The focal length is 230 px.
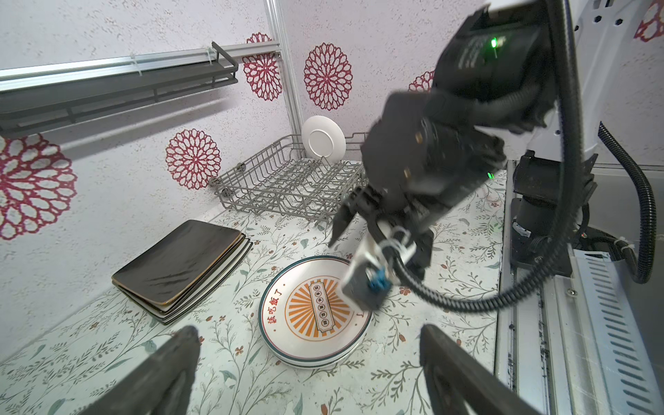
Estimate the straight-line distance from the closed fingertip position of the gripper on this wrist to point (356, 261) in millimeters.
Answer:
135

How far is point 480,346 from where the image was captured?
0.300 m

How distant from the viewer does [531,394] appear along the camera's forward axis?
0.834 feet

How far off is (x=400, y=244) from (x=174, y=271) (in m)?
0.444

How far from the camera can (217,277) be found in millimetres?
470

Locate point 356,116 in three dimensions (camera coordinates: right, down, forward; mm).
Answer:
(164, -312, 867)

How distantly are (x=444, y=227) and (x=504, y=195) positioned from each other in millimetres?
184

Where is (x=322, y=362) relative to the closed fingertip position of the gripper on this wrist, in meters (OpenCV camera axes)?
(0.015, 0.137, 0.203)

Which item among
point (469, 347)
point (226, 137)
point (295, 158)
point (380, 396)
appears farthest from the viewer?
point (295, 158)

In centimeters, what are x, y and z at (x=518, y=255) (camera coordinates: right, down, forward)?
(34.6, 7.8, 38.6)

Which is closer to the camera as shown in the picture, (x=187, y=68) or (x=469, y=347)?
(x=469, y=347)

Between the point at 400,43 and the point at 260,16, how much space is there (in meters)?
0.498

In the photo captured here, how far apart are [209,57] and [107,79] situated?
26.3 cm

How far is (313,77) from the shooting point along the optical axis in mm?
888

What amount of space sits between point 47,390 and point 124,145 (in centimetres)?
46.7

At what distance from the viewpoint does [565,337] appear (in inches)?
11.26

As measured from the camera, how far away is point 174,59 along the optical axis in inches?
23.60

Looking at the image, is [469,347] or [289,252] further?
[289,252]

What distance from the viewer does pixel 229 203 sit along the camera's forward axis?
788 millimetres

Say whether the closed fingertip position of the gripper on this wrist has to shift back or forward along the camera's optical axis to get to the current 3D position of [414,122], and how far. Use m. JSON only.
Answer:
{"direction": "forward", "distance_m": 0.060}

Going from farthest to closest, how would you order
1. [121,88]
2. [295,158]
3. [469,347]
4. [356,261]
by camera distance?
[295,158], [121,88], [469,347], [356,261]

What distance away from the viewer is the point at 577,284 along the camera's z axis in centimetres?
33.6

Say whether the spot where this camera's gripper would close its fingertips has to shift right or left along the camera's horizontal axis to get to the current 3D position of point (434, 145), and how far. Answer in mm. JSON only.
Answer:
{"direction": "right", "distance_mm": 81}

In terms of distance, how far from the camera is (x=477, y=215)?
50.3cm

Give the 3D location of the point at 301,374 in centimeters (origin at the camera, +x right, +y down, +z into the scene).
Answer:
(-1.4, 21.6, 31.8)

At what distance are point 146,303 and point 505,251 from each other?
2.129 feet
